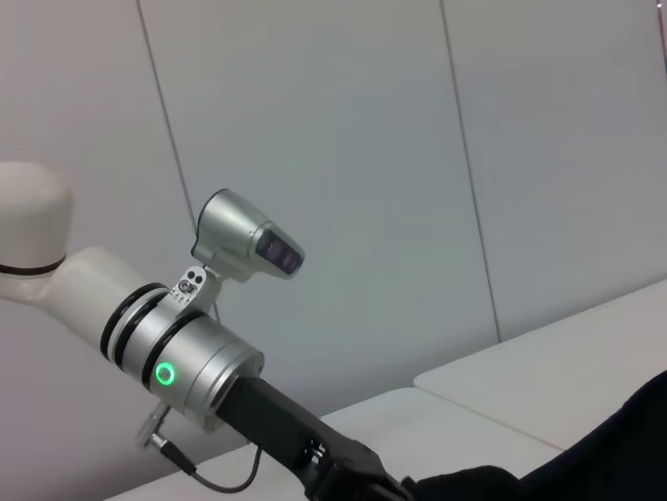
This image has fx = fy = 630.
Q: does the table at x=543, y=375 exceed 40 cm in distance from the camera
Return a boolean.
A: True
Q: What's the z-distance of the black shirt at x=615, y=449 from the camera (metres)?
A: Approximately 0.540 m.
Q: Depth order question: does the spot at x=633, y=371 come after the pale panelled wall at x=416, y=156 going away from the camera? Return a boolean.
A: False
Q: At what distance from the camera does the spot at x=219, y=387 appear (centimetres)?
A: Roughly 42.5 cm.
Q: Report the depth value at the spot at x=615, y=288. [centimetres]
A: The depth is 100.8 cm.
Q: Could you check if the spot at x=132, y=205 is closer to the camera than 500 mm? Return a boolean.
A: False
